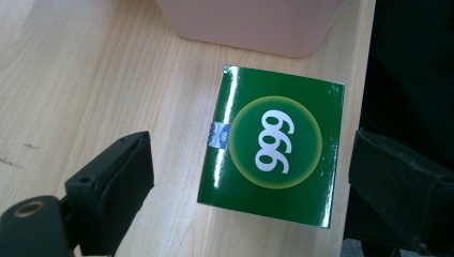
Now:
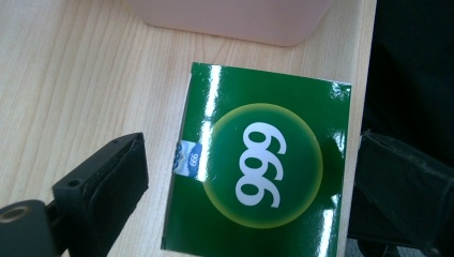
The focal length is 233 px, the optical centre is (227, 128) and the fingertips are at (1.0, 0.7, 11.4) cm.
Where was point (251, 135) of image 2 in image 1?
[268, 119]
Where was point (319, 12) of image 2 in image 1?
[322, 29]
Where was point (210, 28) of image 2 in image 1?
[232, 41]
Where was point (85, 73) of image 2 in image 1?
[127, 75]
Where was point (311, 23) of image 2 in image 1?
[316, 38]
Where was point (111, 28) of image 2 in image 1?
[150, 40]
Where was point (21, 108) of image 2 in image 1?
[75, 103]
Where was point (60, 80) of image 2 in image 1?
[107, 81]
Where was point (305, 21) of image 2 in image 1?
[311, 37]
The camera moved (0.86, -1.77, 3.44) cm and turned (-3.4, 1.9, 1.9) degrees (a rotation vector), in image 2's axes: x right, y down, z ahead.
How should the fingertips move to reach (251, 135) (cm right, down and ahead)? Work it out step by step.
Same point in image 1: (268, 119)
Lens distortion: small
With the camera's turn undone = (268, 119) rotated by (3.4, -1.9, -1.9) degrees = (260, 104)
Disparity in y = 104 - 135 = -31 px
Pixels from centre = 104 - 128 = -24 px
Depth = (focal length × move down - pixels from centre × move ahead) / disparity = (233 × (-1.77) - (-24) × 3.44) / (-31) = (-412.41 - (-82.56)) / (-31) = -329.85 / (-31) = 10.6 cm
Right of the camera = (x - centre x) × depth / focal length = (251 - 227) × 10.6 / 233 = 1.1 cm
Down from the camera = (y - centre y) × depth / focal length = (135 - 128) × 10.6 / 233 = 0.3 cm
Offset = (right, down, depth) - fingertips = (1.1, 0.3, 10.6) - (1.0, 0.7, 11.4) = (0.1, -0.4, -0.8) cm
Would closing now pinch that exact spot? yes
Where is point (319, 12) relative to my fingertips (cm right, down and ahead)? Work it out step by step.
Same point in image 1: (322, 29)
Lens distortion: small
With the camera's turn undone = (322, 29) rotated by (3.4, -1.9, -1.9) degrees = (312, 11)
Disparity in x = 312 - 319 = -7 px, too small to triangulate
Estimated depth ≈ 14.5 cm
Right of the camera = (x - centre x) × depth / focal length = (319 - 227) × 14.5 / 233 = 5.7 cm
Down from the camera = (y - centre y) × depth / focal length = (12 - 128) × 14.5 / 233 = -7.2 cm
Offset = (right, down, depth) - fingertips = (5.7, -7.2, 14.5) - (1.0, 0.7, 11.4) = (4.7, -7.9, 3.1) cm
Would closing now pinch that exact spot? no
